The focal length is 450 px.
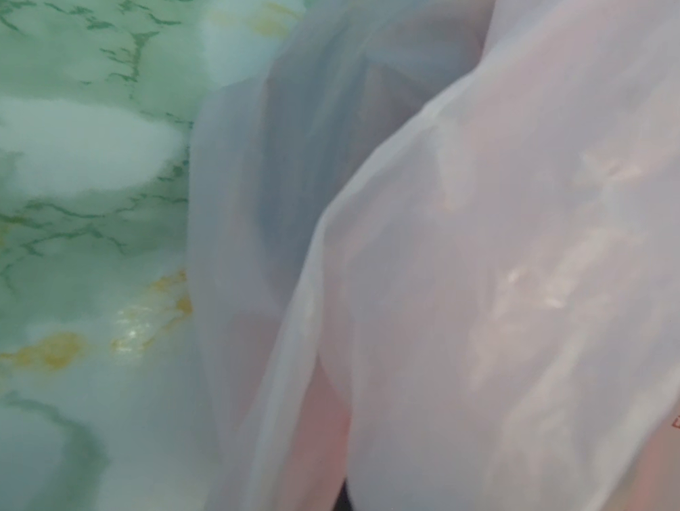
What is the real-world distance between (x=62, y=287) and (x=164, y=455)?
0.05 meters

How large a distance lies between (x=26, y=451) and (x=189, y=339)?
3.8 centimetres

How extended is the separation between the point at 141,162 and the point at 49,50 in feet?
0.10

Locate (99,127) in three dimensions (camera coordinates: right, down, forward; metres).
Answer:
(-0.061, -0.032, 0.122)

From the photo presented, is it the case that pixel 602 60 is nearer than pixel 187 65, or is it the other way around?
pixel 602 60

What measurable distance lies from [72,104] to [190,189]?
3.3cm

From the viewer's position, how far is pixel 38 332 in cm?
11.6

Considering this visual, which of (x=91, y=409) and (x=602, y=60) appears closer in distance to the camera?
(x=602, y=60)

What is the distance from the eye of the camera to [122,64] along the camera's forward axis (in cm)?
12.5

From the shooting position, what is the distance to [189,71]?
0.13 meters

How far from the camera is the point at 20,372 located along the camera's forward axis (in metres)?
0.11

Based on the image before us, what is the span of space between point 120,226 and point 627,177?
116 millimetres

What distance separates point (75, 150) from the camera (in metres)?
0.12

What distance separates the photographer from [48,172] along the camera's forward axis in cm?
11.7

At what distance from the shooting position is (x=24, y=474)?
11.4 centimetres

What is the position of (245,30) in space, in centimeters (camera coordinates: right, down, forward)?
(-2.9, -6.6, 14.0)

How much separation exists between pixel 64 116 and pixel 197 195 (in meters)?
0.04

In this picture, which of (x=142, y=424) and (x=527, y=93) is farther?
(x=142, y=424)

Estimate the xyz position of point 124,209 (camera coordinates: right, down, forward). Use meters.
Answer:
(-0.054, -0.012, 0.124)

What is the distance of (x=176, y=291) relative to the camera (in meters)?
0.13

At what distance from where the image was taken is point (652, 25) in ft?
0.17
